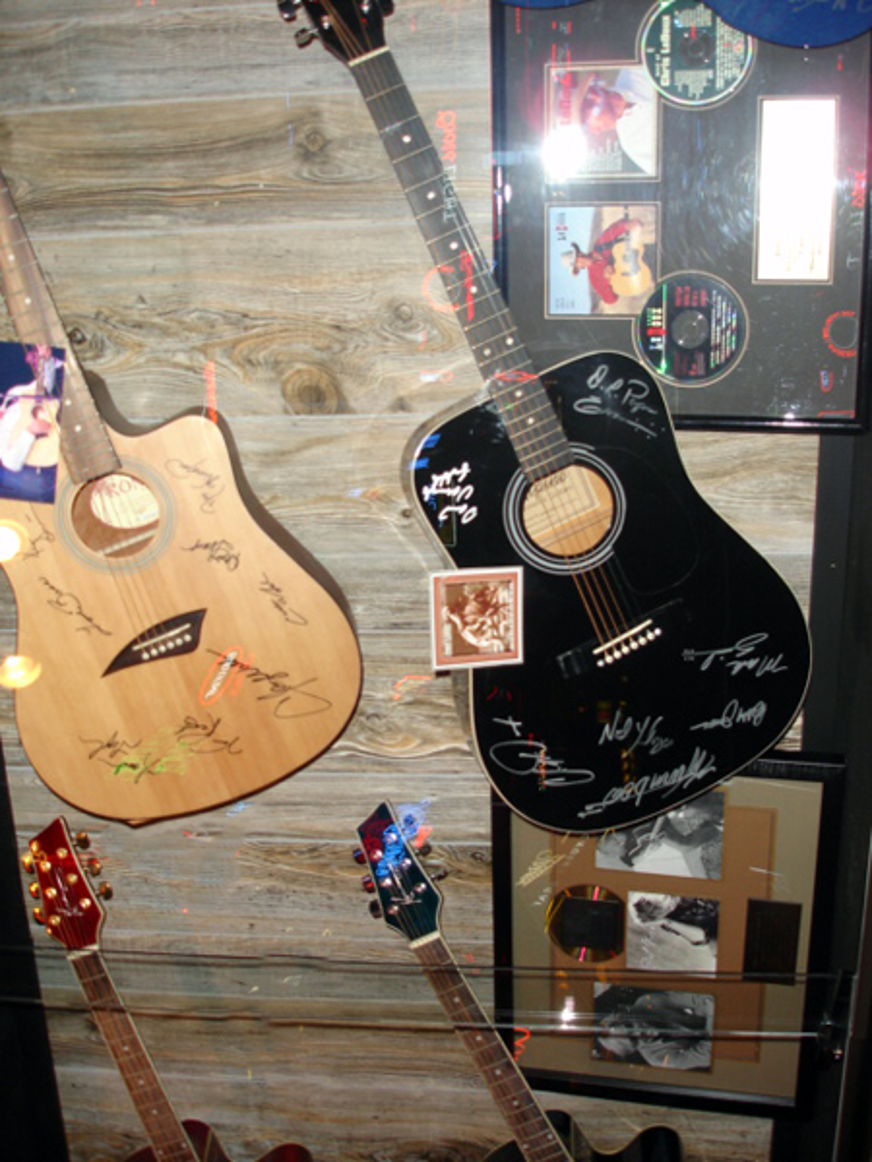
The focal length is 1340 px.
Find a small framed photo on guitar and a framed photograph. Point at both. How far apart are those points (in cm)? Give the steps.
Small framed photo on guitar: pixel (475, 618), depth ≈ 143.0 cm
Framed photograph: pixel (673, 944), depth ≈ 150.5 cm
Offset in the image plane ≈ 42.9 cm
Depth offset = 150.5 − 143.0 = 7.5 cm
Straight-line distance = √(offset in the image plane² + depth offset²) = √(42.9² + 7.5²) = 43.6 cm
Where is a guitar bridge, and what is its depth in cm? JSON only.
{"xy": [619, 643], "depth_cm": 142.1}
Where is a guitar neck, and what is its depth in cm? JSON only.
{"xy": [464, 270], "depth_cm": 135.0}
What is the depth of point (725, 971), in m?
1.508
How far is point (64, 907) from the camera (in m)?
1.545
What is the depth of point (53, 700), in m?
1.469
